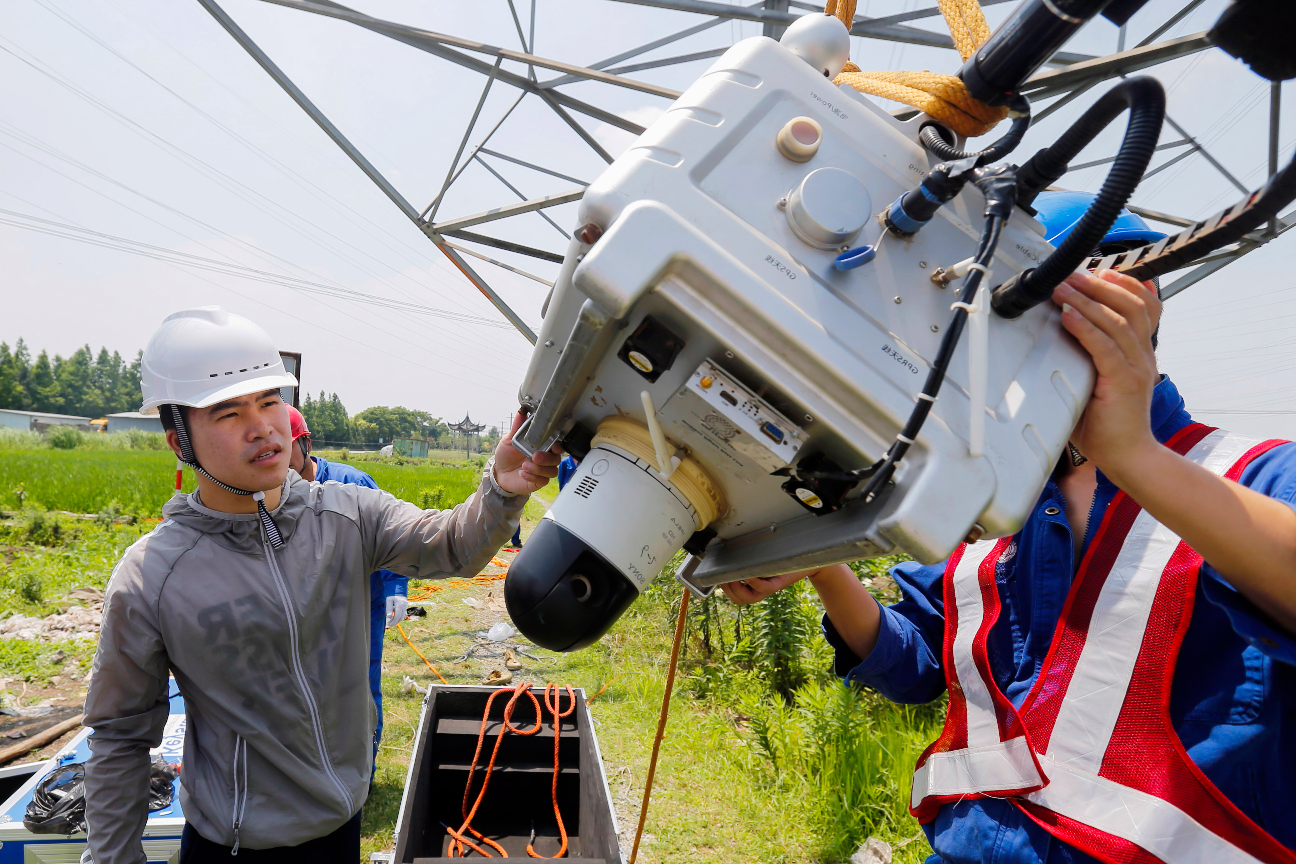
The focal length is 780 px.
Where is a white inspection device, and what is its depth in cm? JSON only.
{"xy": [775, 351], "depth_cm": 76.0}
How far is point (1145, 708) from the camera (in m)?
0.83
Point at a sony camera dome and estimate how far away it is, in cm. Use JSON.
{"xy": [605, 539], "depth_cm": 94.9}
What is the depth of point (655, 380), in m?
0.88
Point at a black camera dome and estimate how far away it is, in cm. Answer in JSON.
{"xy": [564, 590], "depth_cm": 93.4}
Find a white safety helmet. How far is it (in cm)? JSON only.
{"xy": [208, 360], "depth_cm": 141.6}
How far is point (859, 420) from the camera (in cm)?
75.8
